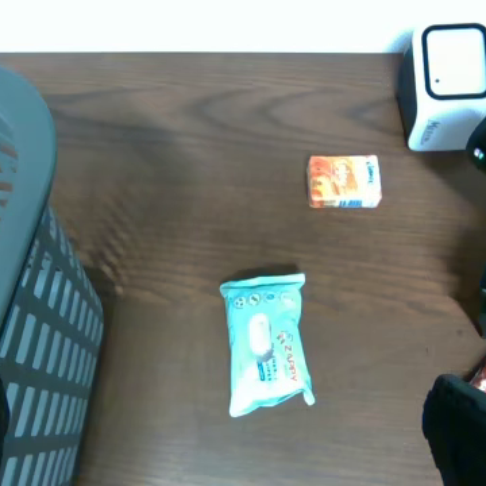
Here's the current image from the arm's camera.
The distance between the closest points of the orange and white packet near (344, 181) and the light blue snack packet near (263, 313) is 3.4in.
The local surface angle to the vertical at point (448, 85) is 72 deg.
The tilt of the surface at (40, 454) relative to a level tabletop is 85 deg.
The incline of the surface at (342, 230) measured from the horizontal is 0 deg.
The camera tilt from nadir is 24 deg.
